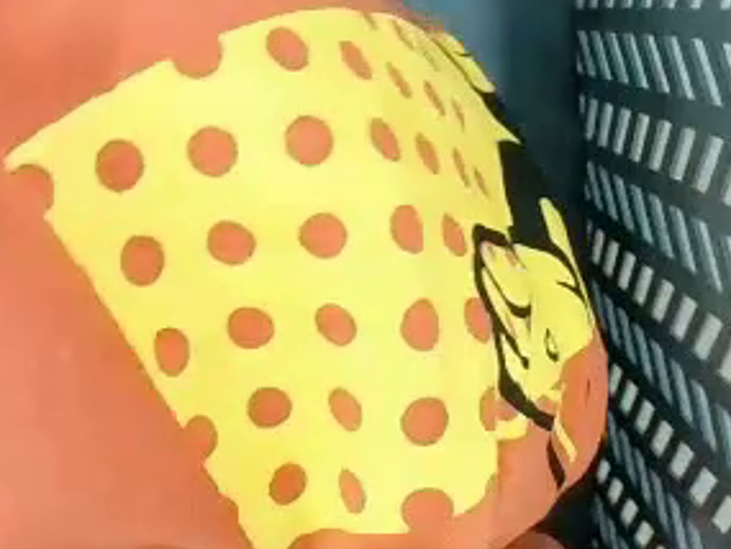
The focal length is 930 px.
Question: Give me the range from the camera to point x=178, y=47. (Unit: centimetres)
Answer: Depth: 11.7 cm.

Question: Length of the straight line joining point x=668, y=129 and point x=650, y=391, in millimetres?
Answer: Around 65 mm, point to point.

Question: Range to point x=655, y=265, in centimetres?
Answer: 19.9 cm.

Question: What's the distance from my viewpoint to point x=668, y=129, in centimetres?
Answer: Maybe 18.0 cm.

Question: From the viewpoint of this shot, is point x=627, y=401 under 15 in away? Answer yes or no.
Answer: yes

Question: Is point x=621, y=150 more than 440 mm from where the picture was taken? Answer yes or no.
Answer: no

